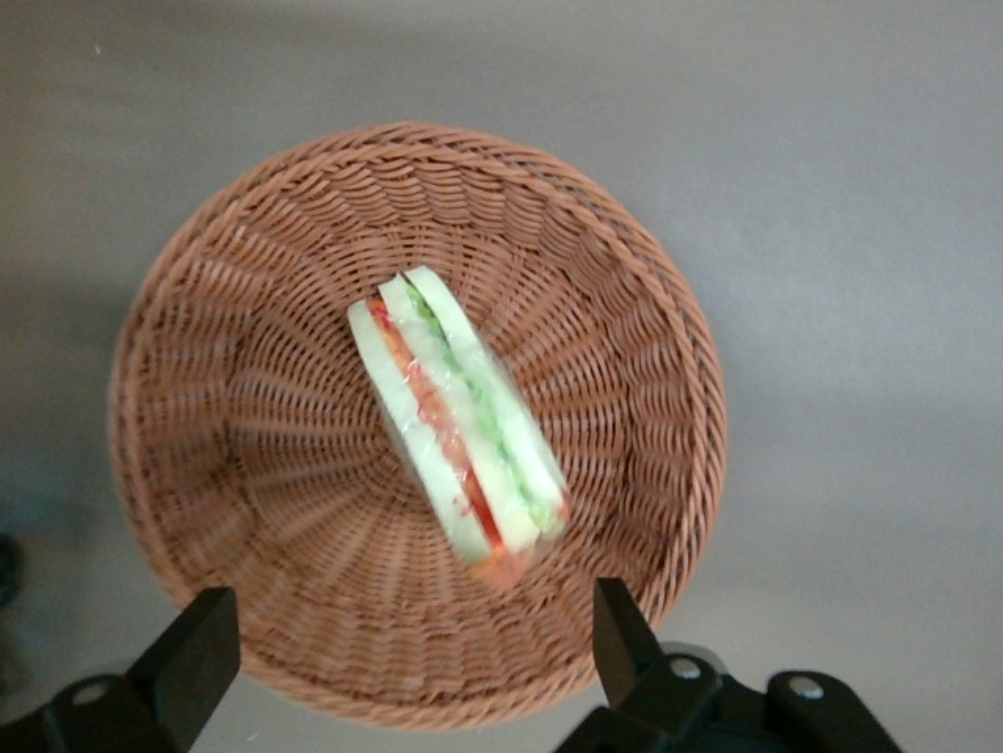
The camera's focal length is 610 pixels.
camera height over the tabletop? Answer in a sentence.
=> The lens's height over the tabletop is 33.0 centimetres.
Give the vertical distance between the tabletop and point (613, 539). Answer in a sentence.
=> Measured up from the tabletop, point (613, 539) is at 2.0 centimetres.
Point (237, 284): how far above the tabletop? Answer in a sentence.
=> Relative to the tabletop, the height of point (237, 284) is 2.5 centimetres.
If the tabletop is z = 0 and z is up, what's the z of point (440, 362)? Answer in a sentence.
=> Measured up from the tabletop, point (440, 362) is at 7.8 centimetres.
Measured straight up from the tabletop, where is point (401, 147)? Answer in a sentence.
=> Point (401, 147) is 5.4 centimetres above the tabletop.
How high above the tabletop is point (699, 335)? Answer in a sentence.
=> Point (699, 335) is 5.6 centimetres above the tabletop.
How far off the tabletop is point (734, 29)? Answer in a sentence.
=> Relative to the tabletop, the height of point (734, 29) is 0.0 centimetres.
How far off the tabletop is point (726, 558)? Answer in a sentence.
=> Measured up from the tabletop, point (726, 558) is at 0.0 centimetres.
